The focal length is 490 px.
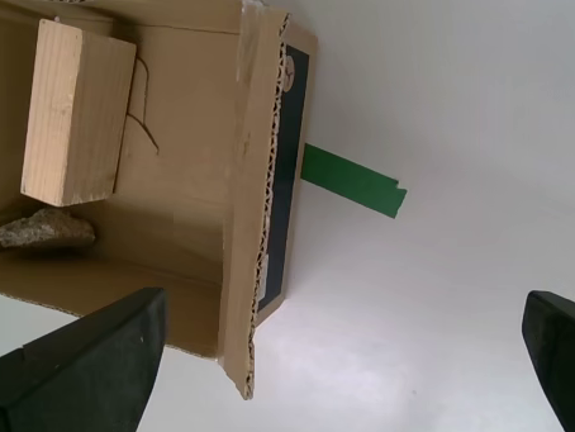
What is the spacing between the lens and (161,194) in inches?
15.54

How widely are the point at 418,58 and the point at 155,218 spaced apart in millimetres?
231

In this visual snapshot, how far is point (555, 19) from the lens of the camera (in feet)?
0.966

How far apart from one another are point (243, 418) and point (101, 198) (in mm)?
212

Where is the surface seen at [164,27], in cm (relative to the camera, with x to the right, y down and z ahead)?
(-9.2, -14.2, 37.7)

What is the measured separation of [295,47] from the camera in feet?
1.010

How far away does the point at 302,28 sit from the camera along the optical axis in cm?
31.7

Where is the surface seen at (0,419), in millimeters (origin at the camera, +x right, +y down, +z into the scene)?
(-33, 24, 58)

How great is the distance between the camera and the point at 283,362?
15.30 inches

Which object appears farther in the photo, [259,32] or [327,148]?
[327,148]

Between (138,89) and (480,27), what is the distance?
25.1cm

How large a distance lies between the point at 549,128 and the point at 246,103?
198mm

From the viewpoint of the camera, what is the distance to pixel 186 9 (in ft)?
0.985

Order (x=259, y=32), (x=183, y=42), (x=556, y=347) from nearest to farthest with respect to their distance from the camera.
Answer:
1. (x=556, y=347)
2. (x=259, y=32)
3. (x=183, y=42)

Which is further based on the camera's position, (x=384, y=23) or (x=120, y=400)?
(x=384, y=23)

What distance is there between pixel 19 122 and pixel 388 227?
0.297 m

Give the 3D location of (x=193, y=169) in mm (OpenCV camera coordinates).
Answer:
(-71, -36, 383)

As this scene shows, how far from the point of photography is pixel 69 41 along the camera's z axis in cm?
33.0

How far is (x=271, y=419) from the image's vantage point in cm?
39.9

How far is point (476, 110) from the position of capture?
0.317 metres

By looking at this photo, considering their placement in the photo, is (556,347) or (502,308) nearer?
(556,347)

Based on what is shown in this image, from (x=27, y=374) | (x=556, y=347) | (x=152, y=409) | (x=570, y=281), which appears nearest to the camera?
(x=27, y=374)

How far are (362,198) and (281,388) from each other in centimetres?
16.5
